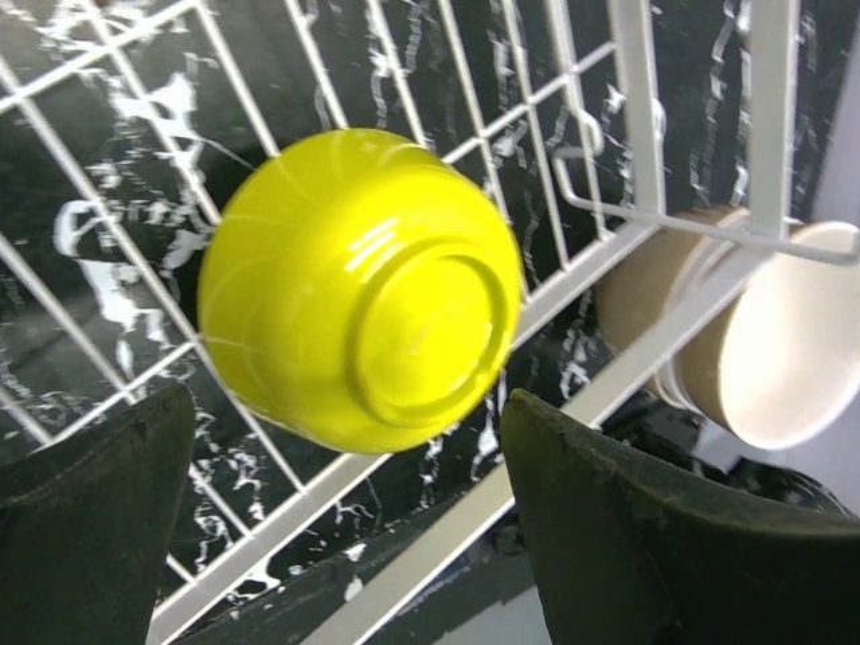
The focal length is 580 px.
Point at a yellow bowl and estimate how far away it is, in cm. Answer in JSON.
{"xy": [359, 278], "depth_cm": 15.8}
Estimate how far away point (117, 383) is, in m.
0.228
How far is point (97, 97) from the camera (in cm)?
19.2
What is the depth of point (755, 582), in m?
0.055
